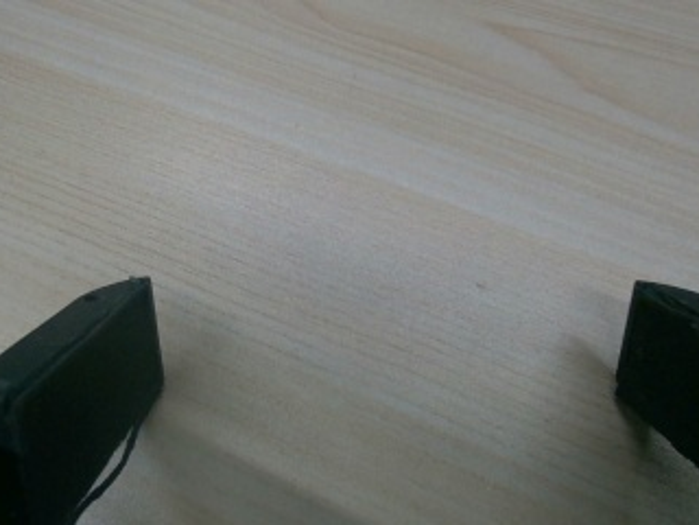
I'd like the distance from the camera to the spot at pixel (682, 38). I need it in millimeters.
149 mm
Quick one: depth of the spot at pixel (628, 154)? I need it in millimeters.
128 mm
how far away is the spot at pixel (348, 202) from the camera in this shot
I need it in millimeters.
119 mm
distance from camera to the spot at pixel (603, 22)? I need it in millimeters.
152 mm
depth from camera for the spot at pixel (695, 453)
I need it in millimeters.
70 mm
